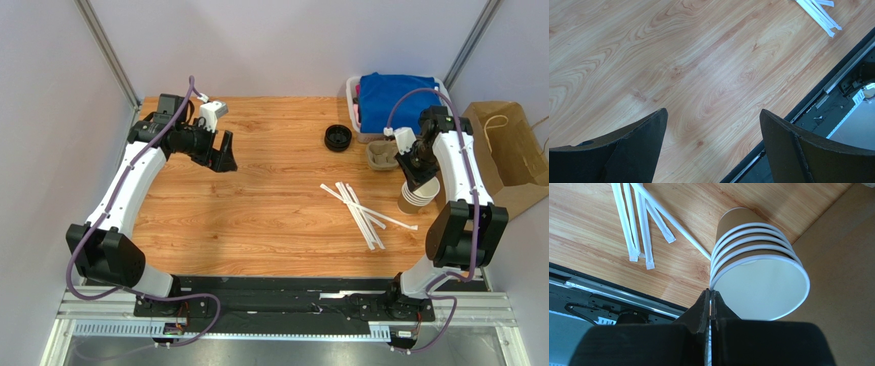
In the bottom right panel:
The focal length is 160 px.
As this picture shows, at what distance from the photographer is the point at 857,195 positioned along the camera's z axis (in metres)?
0.209

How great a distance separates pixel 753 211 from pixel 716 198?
2.32 inches

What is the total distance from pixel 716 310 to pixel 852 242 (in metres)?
0.201

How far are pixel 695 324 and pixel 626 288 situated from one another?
334 mm

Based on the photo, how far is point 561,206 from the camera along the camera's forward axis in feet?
0.776

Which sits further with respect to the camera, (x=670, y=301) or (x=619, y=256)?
(x=670, y=301)

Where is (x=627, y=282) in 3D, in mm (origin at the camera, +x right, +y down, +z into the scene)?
(-167, 17, 335)

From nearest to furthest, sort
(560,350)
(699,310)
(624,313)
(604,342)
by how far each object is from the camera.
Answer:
(604,342) < (699,310) < (624,313) < (560,350)

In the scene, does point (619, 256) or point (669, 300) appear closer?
point (619, 256)

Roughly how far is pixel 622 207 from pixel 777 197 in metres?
0.221

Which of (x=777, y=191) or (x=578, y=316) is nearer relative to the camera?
(x=777, y=191)

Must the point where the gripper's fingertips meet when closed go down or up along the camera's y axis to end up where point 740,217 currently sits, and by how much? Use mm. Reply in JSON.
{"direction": "up", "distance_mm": 81}

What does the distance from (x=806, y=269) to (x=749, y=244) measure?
0.497 ft

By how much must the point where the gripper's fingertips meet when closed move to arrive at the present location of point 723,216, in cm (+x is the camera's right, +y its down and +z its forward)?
(2.1, -10.1, 9.1)

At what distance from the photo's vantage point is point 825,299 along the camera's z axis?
7.61 inches

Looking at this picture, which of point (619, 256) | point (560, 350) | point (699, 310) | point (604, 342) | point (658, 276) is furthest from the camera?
point (560, 350)

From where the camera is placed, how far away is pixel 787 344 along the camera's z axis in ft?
0.102

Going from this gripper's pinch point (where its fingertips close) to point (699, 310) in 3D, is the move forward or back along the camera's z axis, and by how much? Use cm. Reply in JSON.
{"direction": "back", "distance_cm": 5.7}

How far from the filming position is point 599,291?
0.350 meters

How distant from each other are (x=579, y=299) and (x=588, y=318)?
0.066 metres

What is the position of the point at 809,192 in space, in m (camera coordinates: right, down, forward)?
(0.138, -0.113, 0.226)

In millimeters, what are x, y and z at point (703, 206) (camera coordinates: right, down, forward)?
(-9, -99, 238)

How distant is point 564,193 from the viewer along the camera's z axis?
8.87 inches

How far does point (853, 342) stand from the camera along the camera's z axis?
0.155 metres

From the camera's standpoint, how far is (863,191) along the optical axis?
20.5 cm

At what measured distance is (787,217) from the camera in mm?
249

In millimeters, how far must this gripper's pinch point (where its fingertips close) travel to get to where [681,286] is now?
204
